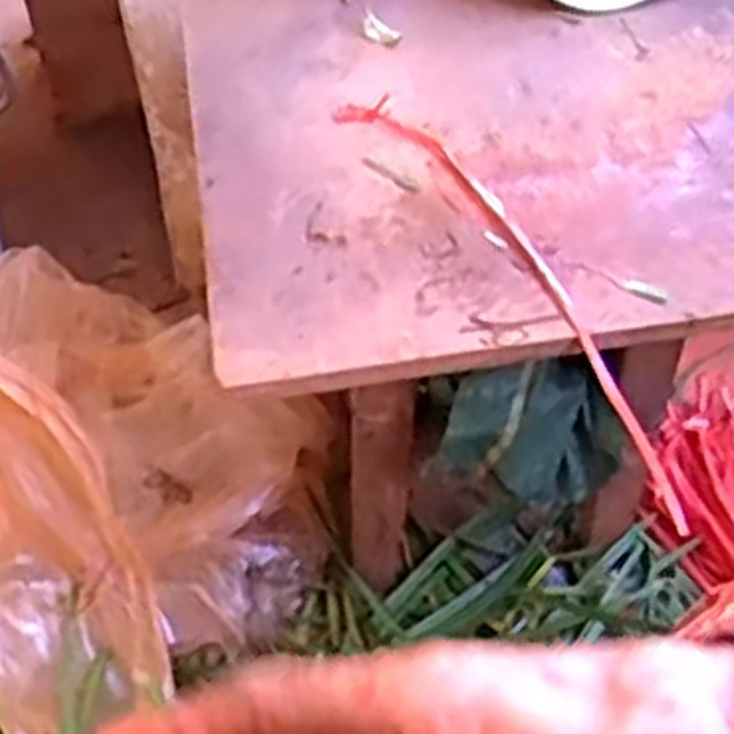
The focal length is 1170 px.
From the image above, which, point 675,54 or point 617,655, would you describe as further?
point 675,54

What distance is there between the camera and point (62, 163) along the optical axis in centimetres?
148.0

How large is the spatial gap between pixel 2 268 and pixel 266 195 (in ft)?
1.58

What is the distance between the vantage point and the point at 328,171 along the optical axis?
73.3 centimetres

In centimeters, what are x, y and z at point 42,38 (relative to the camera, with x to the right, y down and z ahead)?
(-39.8, -40.6, 145.0)

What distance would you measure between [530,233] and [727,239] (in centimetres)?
11.8

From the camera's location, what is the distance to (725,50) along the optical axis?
2.833 ft

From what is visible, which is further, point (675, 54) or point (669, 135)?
point (675, 54)

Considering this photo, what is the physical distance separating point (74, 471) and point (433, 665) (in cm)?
53.6

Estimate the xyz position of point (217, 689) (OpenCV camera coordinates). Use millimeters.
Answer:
(-37, 80, 302)

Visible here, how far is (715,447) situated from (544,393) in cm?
28.4

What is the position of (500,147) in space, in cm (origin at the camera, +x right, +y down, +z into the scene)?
(8.8, -14.4, 75.4)

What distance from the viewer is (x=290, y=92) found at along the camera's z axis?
2.645 ft

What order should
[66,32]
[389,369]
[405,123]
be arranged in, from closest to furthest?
[389,369], [405,123], [66,32]

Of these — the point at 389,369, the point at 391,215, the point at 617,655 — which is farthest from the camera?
the point at 391,215

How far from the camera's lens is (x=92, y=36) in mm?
1418

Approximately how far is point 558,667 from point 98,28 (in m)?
1.27

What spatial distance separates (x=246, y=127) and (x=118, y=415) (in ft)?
1.21

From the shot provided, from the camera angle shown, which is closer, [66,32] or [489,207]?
[489,207]

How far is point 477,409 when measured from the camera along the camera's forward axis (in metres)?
0.77

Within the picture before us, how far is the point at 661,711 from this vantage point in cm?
27.2

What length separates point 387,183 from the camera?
2.379ft

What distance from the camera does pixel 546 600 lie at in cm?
91.0
